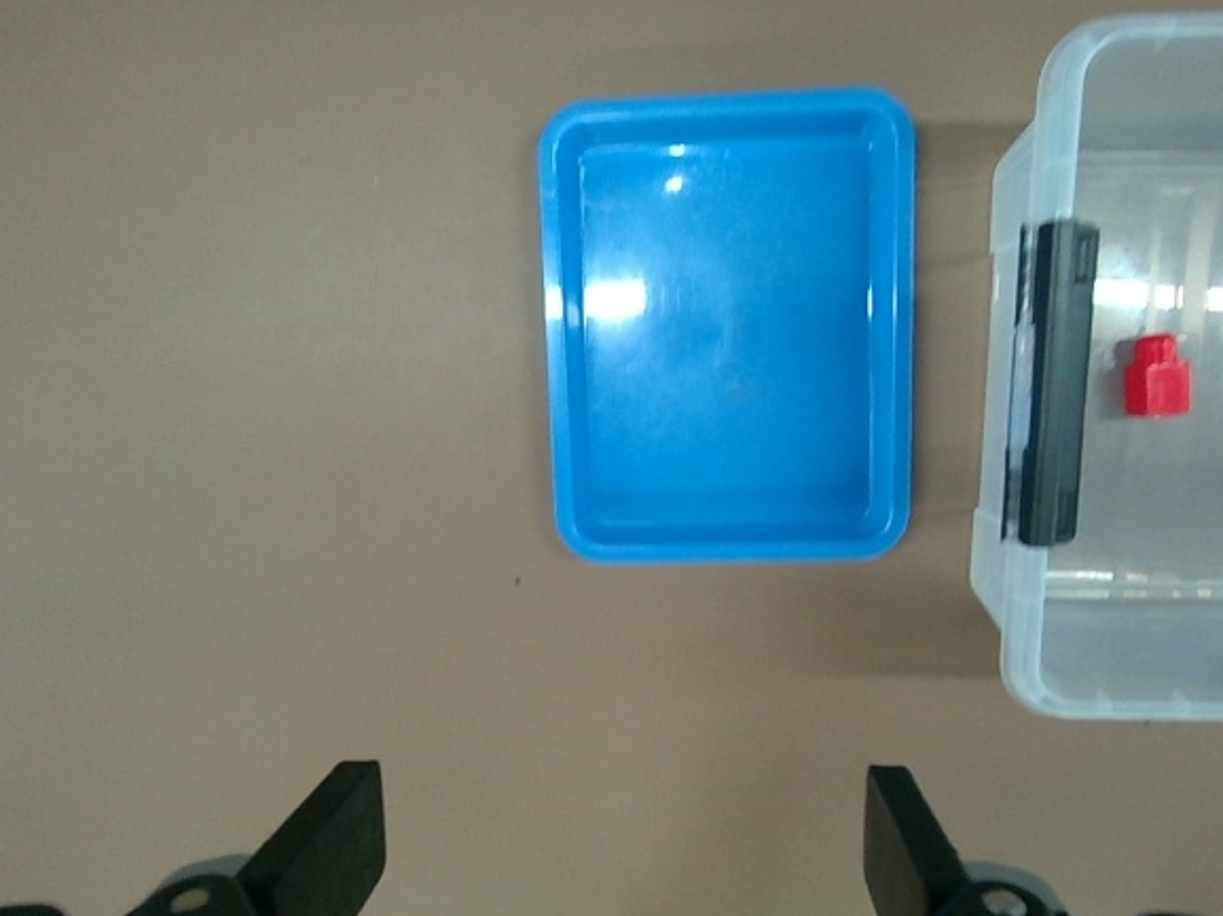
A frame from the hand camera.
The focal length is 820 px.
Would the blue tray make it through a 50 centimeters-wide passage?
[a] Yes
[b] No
a
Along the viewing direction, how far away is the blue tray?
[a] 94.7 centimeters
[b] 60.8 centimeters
b
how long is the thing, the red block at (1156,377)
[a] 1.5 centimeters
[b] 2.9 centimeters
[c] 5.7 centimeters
c
